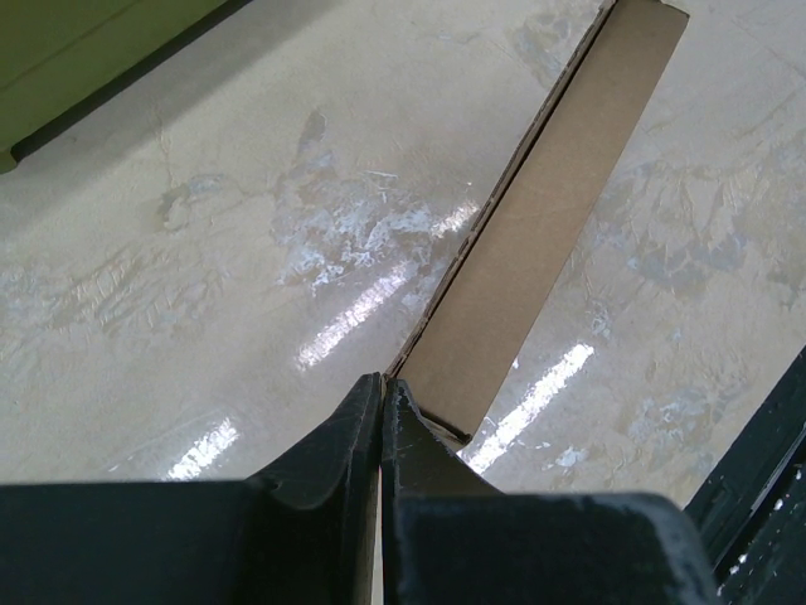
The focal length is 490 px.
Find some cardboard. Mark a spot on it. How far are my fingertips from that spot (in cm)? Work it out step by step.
Where the fingertips would meet: pixel (383, 387), depth ≈ 14.8 cm
Cardboard: pixel (455, 362), depth ≈ 15.3 cm
Forward = object depth - fingertip depth = 15.3 - 14.8 = 0.5 cm
Right of the fingertips ≈ 2.2 cm
Down from the fingertips ≈ -0.7 cm
Straight-line distance = √(forward² + right² + down²) = √(0.5² + 2.2² + (-0.7)²) = 2.4 cm
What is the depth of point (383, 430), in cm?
10.3
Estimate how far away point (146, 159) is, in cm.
29.5
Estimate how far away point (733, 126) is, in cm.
35.6
